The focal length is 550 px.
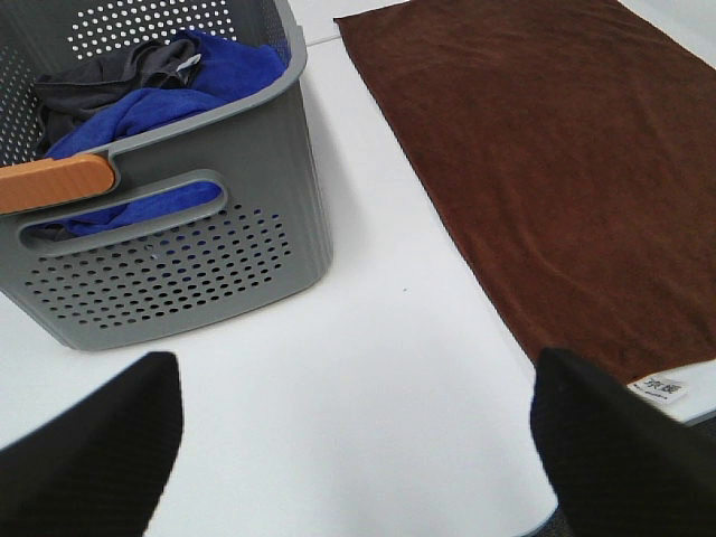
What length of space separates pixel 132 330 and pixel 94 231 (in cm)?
10.3

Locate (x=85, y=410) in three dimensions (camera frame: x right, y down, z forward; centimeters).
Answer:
(-4.4, 2.7, 9.0)

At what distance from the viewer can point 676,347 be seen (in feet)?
1.242

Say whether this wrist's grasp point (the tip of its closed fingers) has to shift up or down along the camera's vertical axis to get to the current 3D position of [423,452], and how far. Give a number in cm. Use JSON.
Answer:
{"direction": "down", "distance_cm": 10.2}

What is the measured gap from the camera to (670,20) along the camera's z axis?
0.643 metres

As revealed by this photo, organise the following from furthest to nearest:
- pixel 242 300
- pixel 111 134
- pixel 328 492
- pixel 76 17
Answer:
1. pixel 76 17
2. pixel 111 134
3. pixel 242 300
4. pixel 328 492

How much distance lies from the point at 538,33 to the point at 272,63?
32.4 centimetres

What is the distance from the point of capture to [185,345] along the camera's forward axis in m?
0.430

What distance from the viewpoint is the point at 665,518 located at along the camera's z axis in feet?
0.246

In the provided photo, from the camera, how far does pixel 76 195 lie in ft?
0.963

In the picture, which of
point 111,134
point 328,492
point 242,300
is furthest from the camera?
point 111,134

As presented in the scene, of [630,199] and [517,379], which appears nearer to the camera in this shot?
[517,379]

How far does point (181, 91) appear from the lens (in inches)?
20.13

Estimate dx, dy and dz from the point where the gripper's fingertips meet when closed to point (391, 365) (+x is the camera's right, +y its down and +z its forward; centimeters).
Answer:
(2.5, 5.6, 27.7)

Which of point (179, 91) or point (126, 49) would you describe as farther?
point (126, 49)

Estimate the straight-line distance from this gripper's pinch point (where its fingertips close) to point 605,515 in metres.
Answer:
0.052

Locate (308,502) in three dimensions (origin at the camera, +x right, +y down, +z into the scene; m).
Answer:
(-0.029, 0.160, 0.344)

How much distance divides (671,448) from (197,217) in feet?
0.973

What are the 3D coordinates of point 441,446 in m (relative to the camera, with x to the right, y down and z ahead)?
(0.055, 0.130, 0.356)

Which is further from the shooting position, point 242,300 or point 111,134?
point 111,134

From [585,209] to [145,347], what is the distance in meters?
0.376

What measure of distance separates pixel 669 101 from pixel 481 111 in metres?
0.180

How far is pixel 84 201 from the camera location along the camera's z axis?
30.8 cm

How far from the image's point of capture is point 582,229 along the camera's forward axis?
45.5cm

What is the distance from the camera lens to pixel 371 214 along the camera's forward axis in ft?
1.633

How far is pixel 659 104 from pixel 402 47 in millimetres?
291

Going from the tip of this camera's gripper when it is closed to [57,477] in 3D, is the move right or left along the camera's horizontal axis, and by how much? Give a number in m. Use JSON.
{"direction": "left", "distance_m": 0.039}
